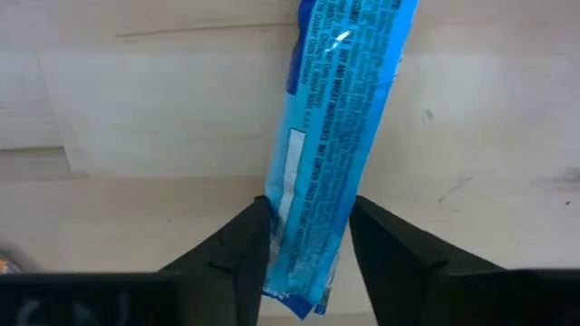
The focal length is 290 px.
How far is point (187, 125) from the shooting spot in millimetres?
104

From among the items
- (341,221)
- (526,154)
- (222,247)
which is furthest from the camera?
(526,154)

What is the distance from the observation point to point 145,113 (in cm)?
10.1

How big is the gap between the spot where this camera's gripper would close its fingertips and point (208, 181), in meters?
0.04

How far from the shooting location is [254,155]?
0.11m

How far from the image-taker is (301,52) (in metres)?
0.08

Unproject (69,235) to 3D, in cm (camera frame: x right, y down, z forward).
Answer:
(-8.8, 3.0, 11.7)

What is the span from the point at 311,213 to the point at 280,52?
53mm

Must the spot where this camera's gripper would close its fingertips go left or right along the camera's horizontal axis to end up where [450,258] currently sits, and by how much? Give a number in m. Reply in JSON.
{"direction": "right", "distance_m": 0.025}

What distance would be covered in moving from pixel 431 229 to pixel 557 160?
5.7 cm

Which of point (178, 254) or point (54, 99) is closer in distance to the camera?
point (54, 99)

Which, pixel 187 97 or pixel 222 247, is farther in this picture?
pixel 187 97

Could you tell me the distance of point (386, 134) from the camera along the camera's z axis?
11.1 cm

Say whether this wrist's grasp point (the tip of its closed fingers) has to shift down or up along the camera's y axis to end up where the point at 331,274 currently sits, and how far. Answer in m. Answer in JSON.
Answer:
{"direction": "down", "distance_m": 0.020}

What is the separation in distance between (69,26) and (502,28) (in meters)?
0.14

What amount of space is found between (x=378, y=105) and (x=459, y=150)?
54mm

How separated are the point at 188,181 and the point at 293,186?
1.74 inches

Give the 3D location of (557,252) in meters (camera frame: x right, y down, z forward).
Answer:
(0.127, 0.043, 0.138)

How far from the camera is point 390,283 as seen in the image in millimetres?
76

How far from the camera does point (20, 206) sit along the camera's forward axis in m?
0.11

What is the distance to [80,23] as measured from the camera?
9.0cm

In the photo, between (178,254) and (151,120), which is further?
(178,254)

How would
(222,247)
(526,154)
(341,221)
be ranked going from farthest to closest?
(526,154) → (341,221) → (222,247)

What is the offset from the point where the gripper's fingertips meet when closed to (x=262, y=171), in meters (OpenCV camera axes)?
(-0.020, -0.015, 0.003)

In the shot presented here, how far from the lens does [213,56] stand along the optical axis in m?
0.10

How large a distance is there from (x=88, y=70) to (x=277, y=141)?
66mm

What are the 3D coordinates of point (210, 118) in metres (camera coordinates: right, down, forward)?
(-0.027, -0.015, 0.104)
